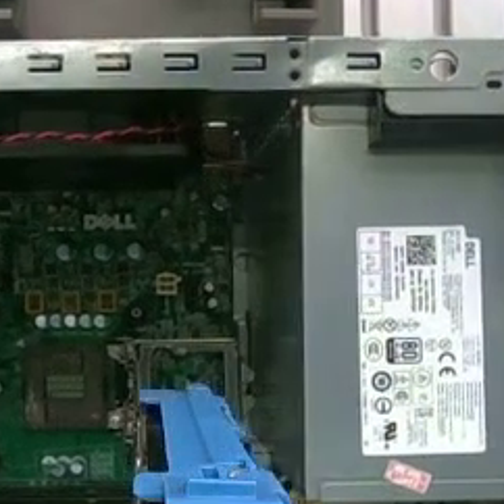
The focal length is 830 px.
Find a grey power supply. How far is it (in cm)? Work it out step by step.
Location: (417, 330)
Endpoints: (440, 131), (445, 497)
Span in pixels = √((445 - 440)² + (497 - 131)²) = 366 px
True span ≈ 12.5 cm
Depth = focal length · true span / span in pixels = 830 · 12.5 / 366 = 28.3 cm
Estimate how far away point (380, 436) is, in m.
0.280
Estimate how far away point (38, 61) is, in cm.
26.6
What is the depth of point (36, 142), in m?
0.276
